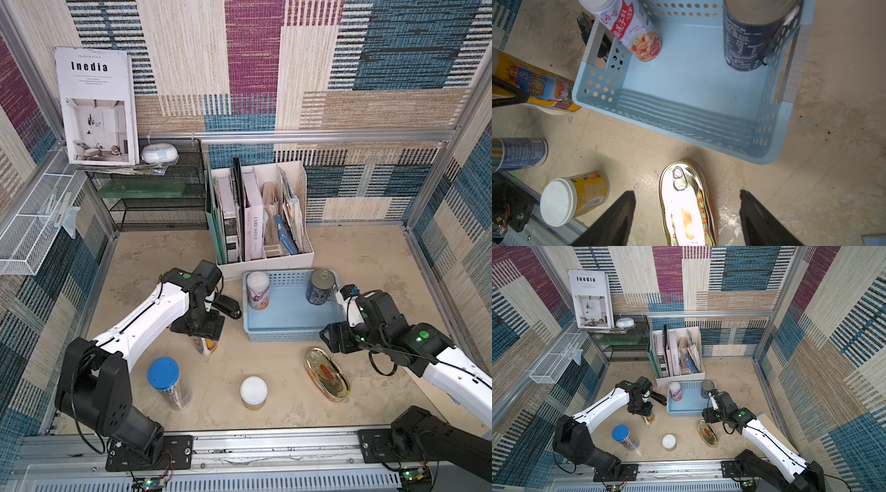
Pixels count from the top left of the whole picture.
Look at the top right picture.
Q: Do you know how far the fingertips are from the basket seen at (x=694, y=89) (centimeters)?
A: 19.4 cm
